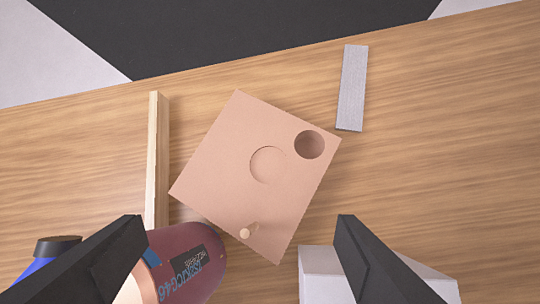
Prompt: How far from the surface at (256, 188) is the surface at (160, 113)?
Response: approx. 6 in

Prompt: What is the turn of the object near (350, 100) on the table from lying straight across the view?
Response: approx. 79°

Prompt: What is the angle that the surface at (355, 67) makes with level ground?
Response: approx. 0°

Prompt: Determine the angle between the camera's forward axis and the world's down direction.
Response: approx. 15°

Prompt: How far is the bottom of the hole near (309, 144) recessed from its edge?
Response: approx. 1 in

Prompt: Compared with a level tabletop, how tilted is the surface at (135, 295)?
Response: approx. 0°

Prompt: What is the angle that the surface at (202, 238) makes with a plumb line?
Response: approx. 0°

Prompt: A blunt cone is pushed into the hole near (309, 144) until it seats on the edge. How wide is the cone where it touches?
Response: approx. 1 in

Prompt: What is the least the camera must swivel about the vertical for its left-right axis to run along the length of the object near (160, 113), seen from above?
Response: approx. 82°

